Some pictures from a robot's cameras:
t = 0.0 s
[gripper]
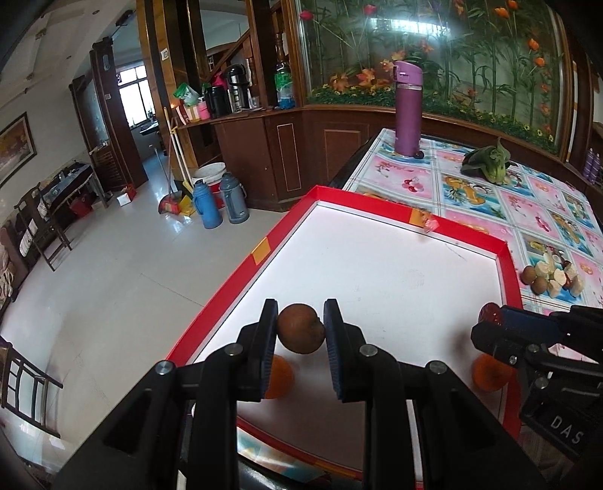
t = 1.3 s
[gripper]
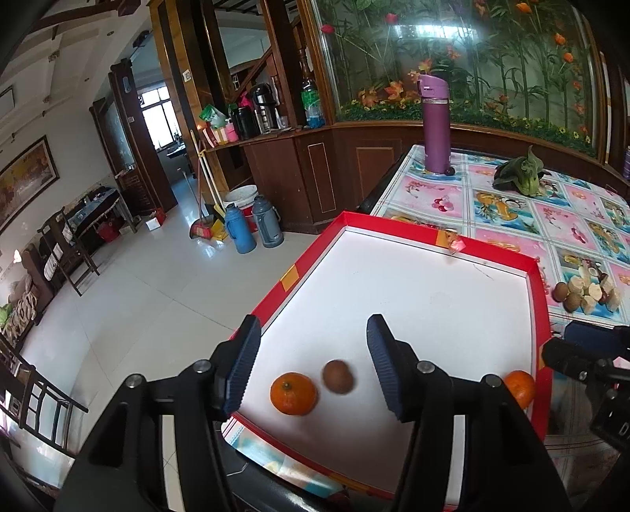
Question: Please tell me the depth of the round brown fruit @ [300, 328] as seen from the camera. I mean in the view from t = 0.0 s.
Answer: 10.3 cm

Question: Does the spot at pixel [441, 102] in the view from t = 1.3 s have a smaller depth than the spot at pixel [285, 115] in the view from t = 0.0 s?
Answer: yes

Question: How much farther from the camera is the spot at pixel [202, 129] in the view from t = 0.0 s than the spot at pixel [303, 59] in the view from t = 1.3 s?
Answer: 51.0 cm

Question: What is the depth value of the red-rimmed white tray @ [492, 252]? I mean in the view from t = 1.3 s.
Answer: 22.3 cm

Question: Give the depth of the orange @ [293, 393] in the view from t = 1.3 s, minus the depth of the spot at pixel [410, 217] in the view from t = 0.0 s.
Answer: -10.5 cm

